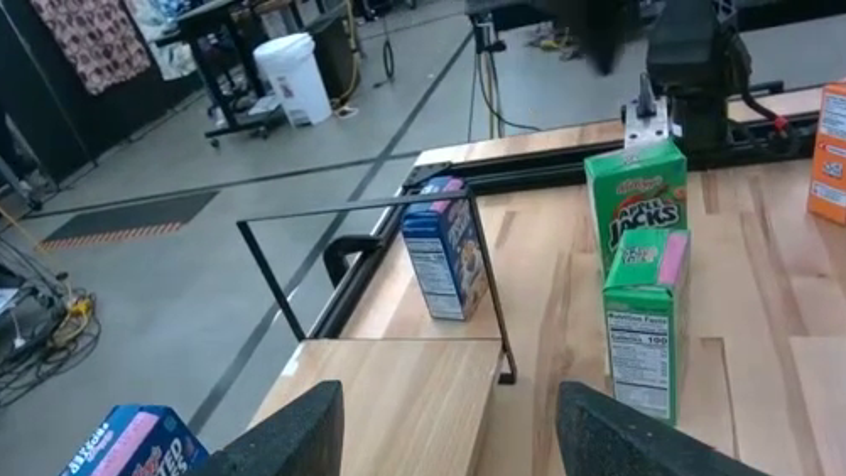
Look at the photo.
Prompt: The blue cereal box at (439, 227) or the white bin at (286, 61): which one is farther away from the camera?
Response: the white bin

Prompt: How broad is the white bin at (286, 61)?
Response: 371 millimeters

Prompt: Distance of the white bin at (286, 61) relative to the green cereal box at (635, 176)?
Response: 4042 millimeters

